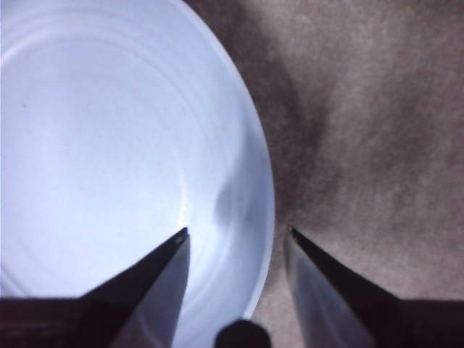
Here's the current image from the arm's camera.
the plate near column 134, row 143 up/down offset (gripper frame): 0.03 m up
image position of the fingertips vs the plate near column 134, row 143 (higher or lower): lower
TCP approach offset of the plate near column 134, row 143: 0.04 m
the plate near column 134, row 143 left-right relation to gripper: left
